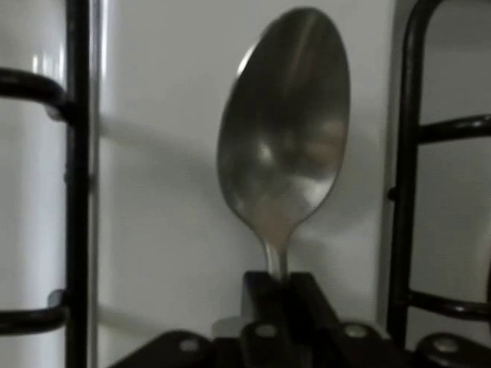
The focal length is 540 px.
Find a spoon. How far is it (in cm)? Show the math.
Location: (287, 118)
Endpoints: (249, 228), (327, 15)
Apparent span = √((327 − 249)² + (228 − 15)²) = 227 px
True span ≈ 6.4 cm
Depth = focal length × true span / apparent span = 540 × 6.4 / 227 = 15.2 cm
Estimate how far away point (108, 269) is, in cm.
16.3
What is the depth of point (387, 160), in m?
0.189
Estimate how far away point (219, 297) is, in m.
0.172
